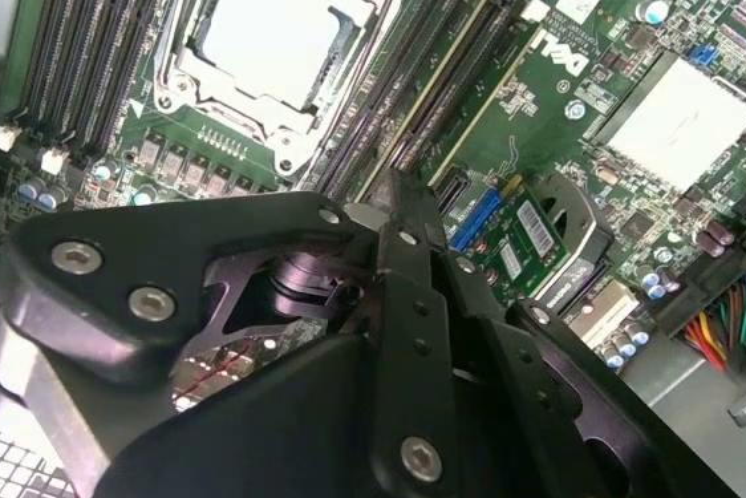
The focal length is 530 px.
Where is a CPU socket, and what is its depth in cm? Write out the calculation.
Location: (283, 13)
Edge pixels: (172, 10), (366, 67)
Size in the image = √((366 − 172)² + (67 − 10)²) = 202 px
Actual size ≈ 7.7 cm
Depth = focal length × actual size ÷ size in the image = 530 × 7.7 ÷ 202 = 20.2 cm
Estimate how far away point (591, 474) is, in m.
0.075
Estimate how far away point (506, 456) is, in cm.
7.9
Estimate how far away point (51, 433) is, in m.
0.070
